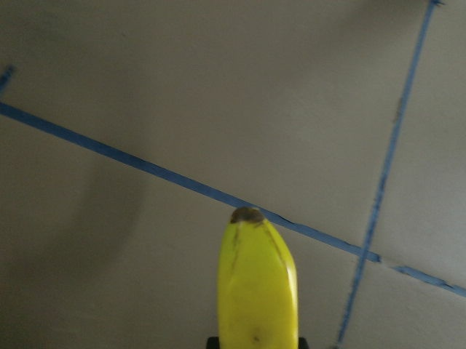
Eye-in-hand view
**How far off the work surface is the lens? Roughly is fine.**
approx. 34 cm

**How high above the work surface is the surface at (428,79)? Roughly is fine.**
approx. 0 cm

